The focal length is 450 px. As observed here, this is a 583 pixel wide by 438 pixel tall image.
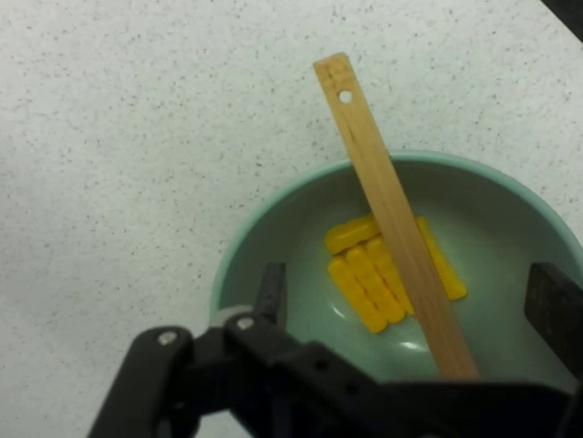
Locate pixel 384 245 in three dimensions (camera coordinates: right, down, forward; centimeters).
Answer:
(4.9, 1.4, 23.5)

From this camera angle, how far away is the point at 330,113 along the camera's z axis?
0.839 ft

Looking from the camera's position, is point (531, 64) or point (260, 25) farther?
point (260, 25)

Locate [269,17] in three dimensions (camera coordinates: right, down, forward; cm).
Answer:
(-1.2, -11.1, 24.7)

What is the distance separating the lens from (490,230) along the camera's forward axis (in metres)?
0.21

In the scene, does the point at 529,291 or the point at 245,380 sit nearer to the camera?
the point at 245,380

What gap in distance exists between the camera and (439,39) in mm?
233

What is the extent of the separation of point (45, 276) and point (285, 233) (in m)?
0.20

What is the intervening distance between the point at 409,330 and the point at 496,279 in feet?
0.19

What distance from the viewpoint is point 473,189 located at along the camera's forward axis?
0.593ft

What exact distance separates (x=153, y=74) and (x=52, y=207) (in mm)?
115

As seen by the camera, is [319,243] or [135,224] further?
[135,224]

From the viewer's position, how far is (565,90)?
223 mm

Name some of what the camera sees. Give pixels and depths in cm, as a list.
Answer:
- handle (395, 216): 15.4 cm
- bowl (511, 243): 20.1 cm

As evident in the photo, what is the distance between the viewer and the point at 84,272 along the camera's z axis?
1.030 ft

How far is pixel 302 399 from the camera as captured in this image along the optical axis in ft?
0.29

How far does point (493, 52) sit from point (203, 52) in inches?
6.27

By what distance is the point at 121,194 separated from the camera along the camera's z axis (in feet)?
0.96
